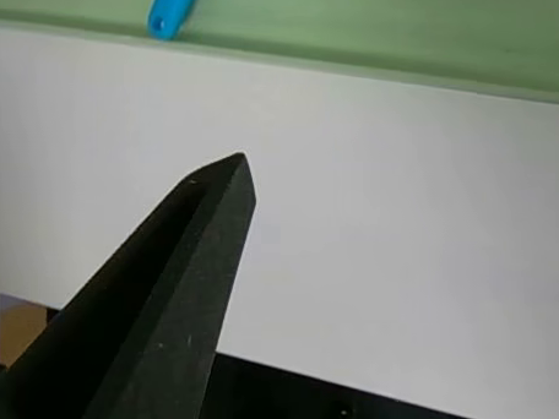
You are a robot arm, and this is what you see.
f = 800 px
- Range to pixel [349, 393] in cm? Leave out the unit.
= 49.7
- Check whether the distance from the camera to pixel [422, 79] is below 20 centimetres.
= No
- If I'm looking through this camera, how far away is pixel [261, 358] in cm? Leave out the unit.
= 38.7
- Less than 27 centimetres between the lens and pixel [88, 93]?
= No
- Give me the depth of pixel [356, 169]. I need it in cm. Leave out the unit.
= 34.5
- What's the camera depth reading for pixel [533, 107] in cm? Leave out the unit.
= 30.1
- Estimate the true distance between pixel [88, 93] and pixel [533, 107]. I need it in cm. Leave out the unit.
= 21.6
- Estimate the distance between the camera and pixel [121, 43]. I need it in cm. Leave out the unit.
= 39.5
